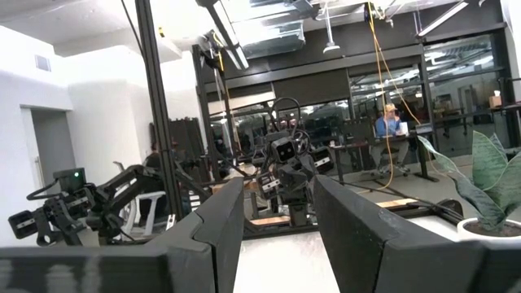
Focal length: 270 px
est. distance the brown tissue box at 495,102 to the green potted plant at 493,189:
464.6 centimeters
